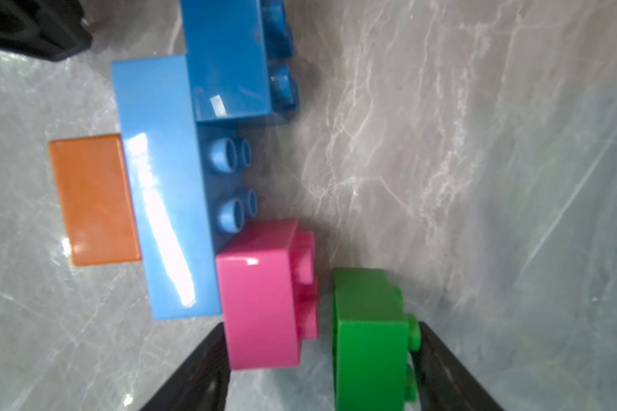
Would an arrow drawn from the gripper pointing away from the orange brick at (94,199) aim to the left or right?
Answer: right
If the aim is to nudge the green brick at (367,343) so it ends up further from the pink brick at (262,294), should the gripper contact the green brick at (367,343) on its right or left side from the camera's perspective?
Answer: left
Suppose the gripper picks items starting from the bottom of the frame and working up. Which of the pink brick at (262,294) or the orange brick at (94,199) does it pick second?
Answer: the orange brick
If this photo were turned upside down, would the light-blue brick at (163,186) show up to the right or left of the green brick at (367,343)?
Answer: right
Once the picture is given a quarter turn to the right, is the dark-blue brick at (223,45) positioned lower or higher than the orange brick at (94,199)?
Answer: lower
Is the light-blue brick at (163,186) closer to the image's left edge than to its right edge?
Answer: yes
